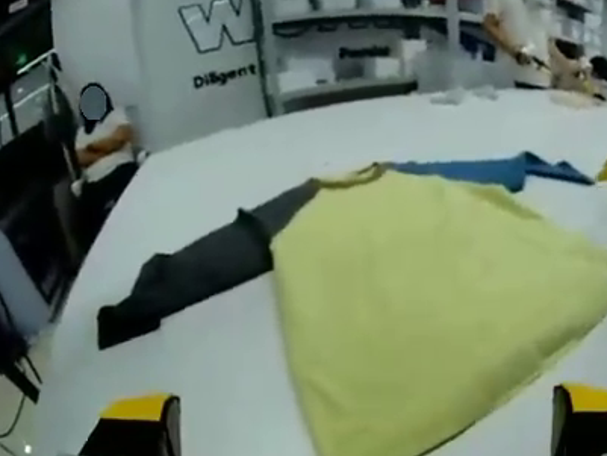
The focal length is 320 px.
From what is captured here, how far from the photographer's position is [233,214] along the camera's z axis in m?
0.492

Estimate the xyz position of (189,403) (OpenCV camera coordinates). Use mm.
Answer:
(-99, 139, 224)

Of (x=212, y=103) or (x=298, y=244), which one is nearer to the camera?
(x=298, y=244)

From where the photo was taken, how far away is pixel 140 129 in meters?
2.095

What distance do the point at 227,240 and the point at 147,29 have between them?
258.8cm

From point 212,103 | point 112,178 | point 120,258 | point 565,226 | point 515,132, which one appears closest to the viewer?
point 565,226

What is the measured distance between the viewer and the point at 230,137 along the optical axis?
98.8cm

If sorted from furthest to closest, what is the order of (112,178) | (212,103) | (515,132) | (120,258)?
(212,103)
(112,178)
(515,132)
(120,258)

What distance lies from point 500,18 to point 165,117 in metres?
2.490

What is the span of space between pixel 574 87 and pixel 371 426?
2.104 m

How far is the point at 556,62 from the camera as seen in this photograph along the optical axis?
48.75 inches

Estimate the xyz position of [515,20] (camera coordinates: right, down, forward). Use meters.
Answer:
(1.057, -1.153, 1.173)

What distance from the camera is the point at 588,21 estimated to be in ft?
7.701

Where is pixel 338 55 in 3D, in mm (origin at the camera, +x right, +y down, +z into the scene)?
(254, -1556, 2592)

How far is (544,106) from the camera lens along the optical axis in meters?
0.921

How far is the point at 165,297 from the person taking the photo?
1.090ft

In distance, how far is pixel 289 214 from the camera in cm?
44.6

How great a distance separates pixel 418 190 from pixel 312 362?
0.306 meters

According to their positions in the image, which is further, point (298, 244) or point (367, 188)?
point (367, 188)

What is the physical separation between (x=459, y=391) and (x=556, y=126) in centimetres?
91.1

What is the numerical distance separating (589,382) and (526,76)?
1.758 meters

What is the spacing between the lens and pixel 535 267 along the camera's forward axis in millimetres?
263

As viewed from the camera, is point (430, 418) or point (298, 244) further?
point (298, 244)
